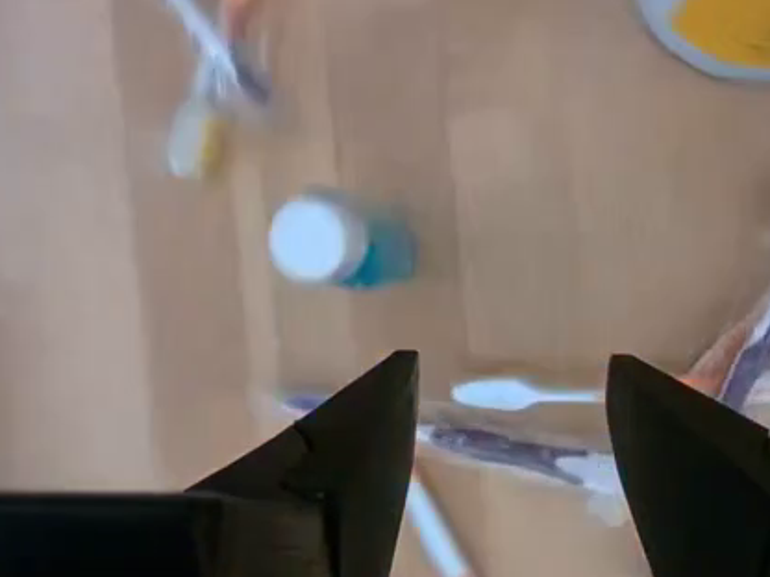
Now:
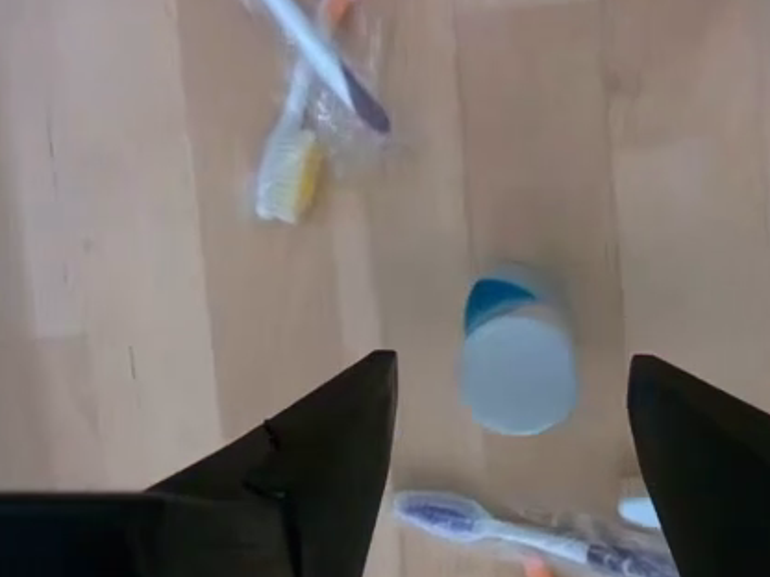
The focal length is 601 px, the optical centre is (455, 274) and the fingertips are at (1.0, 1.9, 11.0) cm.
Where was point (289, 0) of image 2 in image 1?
[196, 7]
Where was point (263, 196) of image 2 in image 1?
[175, 158]
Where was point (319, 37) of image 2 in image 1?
[217, 34]
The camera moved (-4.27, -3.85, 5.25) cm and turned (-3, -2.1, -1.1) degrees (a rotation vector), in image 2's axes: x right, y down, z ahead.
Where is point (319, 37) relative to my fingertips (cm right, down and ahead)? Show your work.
Match in image 1: (217, 34)
Lens distortion: small
With the camera's turn undone = (217, 34) rotated by (3, 2.1, 1.1) degrees = (242, -4)
Parallax in x = 242 - 319 = -77 px
Pixels from centre = 242 - 455 = -213 px
Depth = (focal length * move right - pixels from centre * move ahead) / parallax = (601 * (-4.27) - (-213) * 5.25) / (-77) = (-2566.27 - (-1118.25)) / (-77) = -1448.02 / (-77) = 18.8 cm
Right of the camera = (x - centre x) * depth / focal length = (319 - 455) * 18.8 / 601 = -4.3 cm
Down from the camera = (y - centre y) * depth / focal length = (37 - 274) * 18.8 / 601 = -7.4 cm
Offset = (right, down, depth) - fingertips = (-4.3, -7.4, 18.8) - (1.0, 1.9, 11.0) = (-5.3, -9.3, 7.8) cm
Would the fingertips close on that exact spot? no
